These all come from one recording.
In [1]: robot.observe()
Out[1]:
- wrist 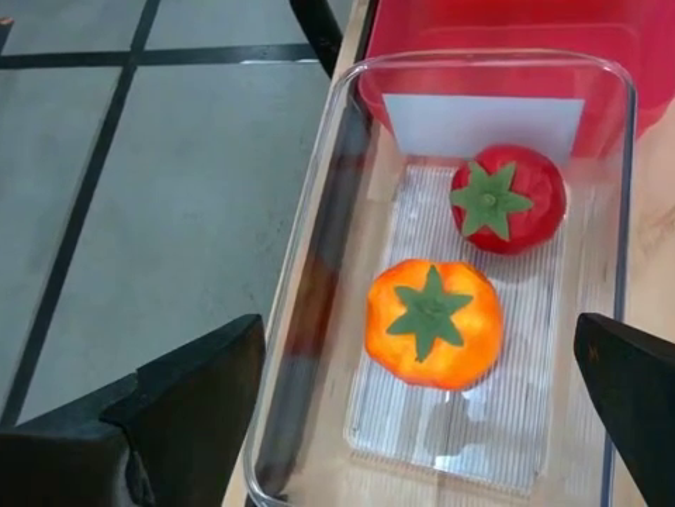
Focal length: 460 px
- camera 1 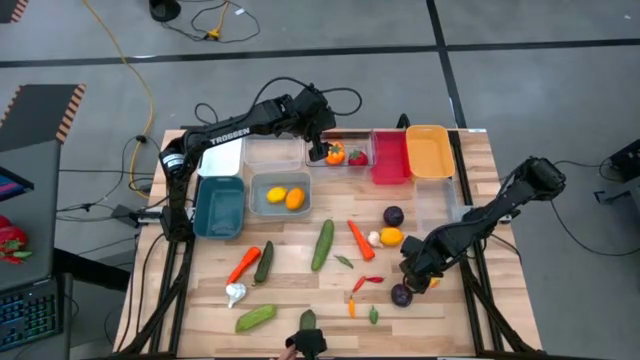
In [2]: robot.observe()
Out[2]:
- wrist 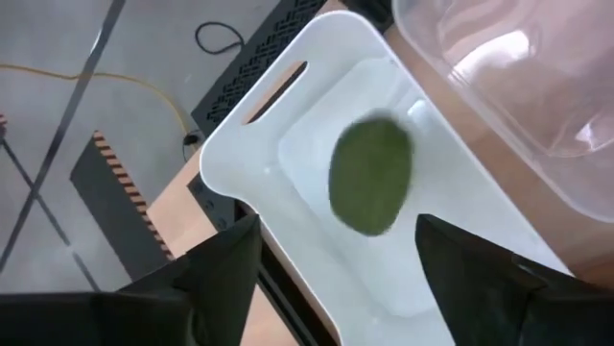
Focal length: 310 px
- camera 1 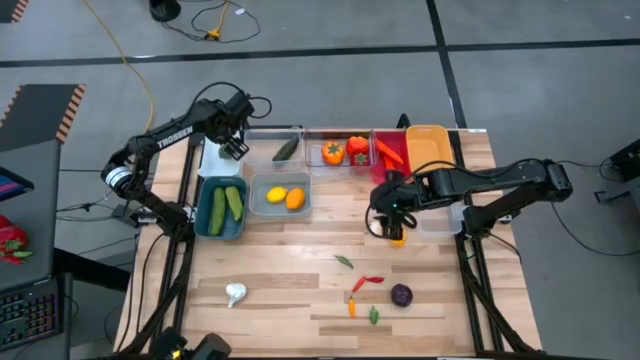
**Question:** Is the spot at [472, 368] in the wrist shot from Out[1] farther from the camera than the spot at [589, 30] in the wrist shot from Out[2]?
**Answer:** Yes

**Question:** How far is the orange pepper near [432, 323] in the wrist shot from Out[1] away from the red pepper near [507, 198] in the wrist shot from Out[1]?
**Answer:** Roughly 0.080 m

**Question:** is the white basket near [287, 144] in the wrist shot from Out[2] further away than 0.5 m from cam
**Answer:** No

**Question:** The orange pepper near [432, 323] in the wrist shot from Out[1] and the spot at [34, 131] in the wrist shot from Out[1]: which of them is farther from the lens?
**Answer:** The spot at [34, 131] in the wrist shot from Out[1]

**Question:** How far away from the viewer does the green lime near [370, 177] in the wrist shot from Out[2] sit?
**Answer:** Roughly 0.236 m

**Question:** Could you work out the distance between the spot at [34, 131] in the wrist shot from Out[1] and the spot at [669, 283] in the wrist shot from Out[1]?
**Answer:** Roughly 2.197 m

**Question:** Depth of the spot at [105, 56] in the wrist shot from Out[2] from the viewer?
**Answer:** Roughly 1.709 m

